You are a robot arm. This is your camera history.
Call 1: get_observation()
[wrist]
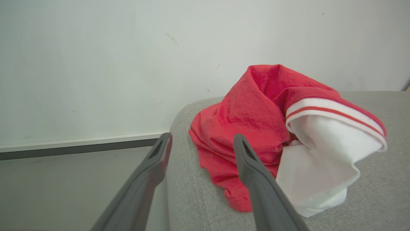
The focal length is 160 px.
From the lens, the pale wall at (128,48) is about 0.455 m away.
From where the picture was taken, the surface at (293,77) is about 0.170 m away.
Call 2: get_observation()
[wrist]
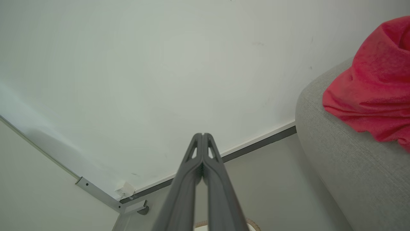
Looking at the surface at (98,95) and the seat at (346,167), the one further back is the surface at (98,95).
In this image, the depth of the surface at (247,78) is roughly 0.589 m.
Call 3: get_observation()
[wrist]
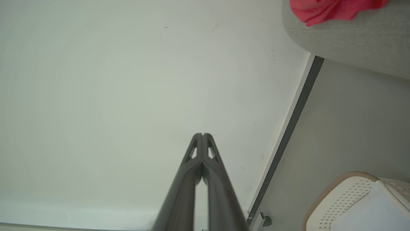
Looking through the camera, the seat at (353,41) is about 0.173 m away.
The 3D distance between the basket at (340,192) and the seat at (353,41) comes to 0.343 m.
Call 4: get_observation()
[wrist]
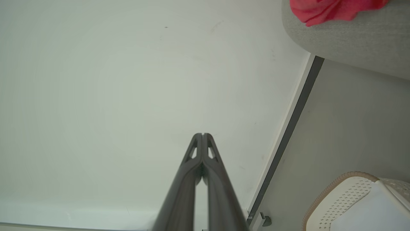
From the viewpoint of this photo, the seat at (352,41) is 0.174 m away.
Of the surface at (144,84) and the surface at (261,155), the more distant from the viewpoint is the surface at (261,155).
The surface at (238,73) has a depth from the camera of 0.581 m.
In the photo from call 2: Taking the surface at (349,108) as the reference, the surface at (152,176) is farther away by 0.722 m.
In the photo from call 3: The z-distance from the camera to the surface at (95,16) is 0.469 m.
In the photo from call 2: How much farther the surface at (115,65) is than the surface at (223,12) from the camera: 0.111 m.
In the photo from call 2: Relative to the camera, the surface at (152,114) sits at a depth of 0.702 m.
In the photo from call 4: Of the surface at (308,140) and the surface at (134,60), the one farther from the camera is the surface at (308,140).
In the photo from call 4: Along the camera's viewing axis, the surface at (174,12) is 0.478 m out.
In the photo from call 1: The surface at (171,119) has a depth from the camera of 0.637 m.
